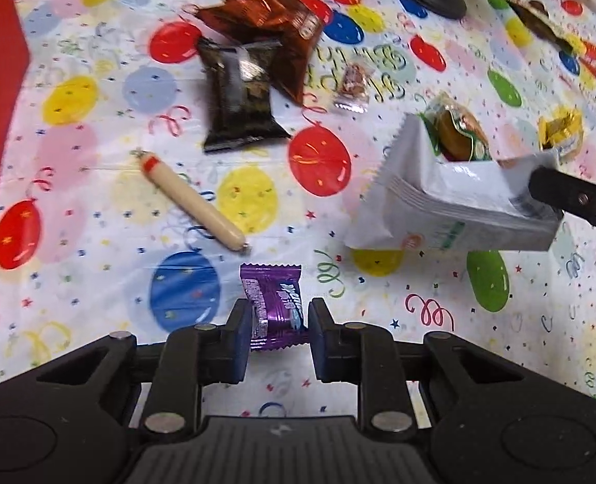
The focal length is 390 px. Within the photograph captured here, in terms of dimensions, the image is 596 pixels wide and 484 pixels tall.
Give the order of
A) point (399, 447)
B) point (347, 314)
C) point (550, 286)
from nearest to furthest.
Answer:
point (399, 447) < point (347, 314) < point (550, 286)

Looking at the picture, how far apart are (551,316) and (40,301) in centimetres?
34.9

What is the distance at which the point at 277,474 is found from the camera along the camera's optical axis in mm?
50

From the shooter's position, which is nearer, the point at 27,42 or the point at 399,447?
the point at 399,447

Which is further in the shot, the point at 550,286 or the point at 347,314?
the point at 550,286

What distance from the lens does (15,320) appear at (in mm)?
164

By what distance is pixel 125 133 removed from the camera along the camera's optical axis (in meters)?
0.219

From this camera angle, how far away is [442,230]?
17.2 centimetres

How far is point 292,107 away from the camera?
0.854ft

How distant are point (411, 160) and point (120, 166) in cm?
16.4

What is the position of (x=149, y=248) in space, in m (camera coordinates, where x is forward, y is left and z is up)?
(0.200, 0.081, -0.004)

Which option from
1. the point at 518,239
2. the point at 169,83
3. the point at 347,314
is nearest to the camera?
the point at 518,239

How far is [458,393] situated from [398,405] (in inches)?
0.52

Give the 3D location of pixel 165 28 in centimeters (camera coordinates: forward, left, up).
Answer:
(26.2, 10.4, 16.9)

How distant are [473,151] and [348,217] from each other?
10.7 cm

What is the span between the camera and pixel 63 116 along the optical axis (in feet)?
0.696

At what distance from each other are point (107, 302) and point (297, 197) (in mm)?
126

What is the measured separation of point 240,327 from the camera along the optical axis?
113 millimetres

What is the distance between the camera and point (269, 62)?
223 millimetres

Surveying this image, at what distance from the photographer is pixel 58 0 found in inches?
9.77

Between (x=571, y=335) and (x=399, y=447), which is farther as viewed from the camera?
(x=571, y=335)

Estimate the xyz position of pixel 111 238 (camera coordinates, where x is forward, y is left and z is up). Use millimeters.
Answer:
(196, 102, 1)

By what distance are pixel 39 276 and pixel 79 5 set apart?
0.242 metres
